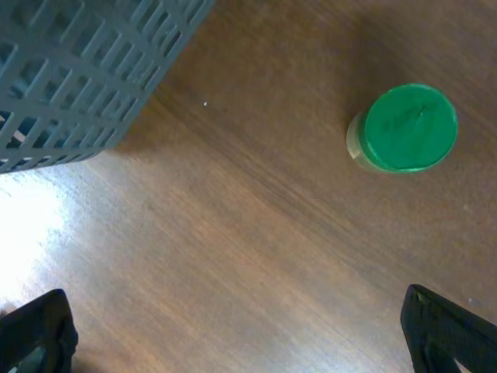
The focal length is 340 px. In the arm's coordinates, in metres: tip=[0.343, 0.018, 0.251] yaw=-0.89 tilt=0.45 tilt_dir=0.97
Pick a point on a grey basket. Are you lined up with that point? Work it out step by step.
Grey basket: at (36, 72)
Going straight down, the gripper lands at: (272, 214)
Offset right in the picture ≈ -0.121 m
Offset up in the picture ≈ 0.093 m
Picture right, in the arm's axes = (cos(yaw), sin(yaw)) = (cos(-0.89), sin(-0.89)) = (0.629, -0.777)
Picture up, in the arm's axes = (-sin(yaw), cos(yaw)) = (0.777, 0.629)
Move = offset right × picture right + offset up × picture up = -0.121 × (0.629, -0.777) + 0.093 × (0.777, 0.629) = (-0.004, 0.153) m
New position = tip + move = (0.343, 0.018) + (-0.004, 0.153) = (0.339, 0.171) m
Length of the move = √((-0.004)² + 0.153²) = 0.153 m
Lined up (within 0.02 m)? 0.153 ≥ 0.02, so no
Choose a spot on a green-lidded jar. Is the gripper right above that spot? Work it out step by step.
Green-lidded jar: at (400, 135)
Going straight down, the gripper lands at: (272, 214)
Offset right in the picture ≈ 0.099 m
Offset up in the picture ≈ 0.071 m
Picture right, in the arm's axes = (cos(yaw), sin(yaw)) = (cos(-0.89), sin(-0.89)) = (0.629, -0.777)
Picture up, in the arm's axes = (-sin(yaw), cos(yaw)) = (0.777, 0.629)
Move = offset right × picture right + offset up × picture up = 0.099 × (0.629, -0.777) + 0.071 × (0.777, 0.629) = (0.117, -0.032) m
New position = tip + move = (0.343, 0.018) + (0.117, -0.032) = (0.460, -0.014) m
Length of the move = √(0.117² + (-0.032)²) = 0.121 m
Lined up (within 0.02 m)? 0.121 ≥ 0.02, so no
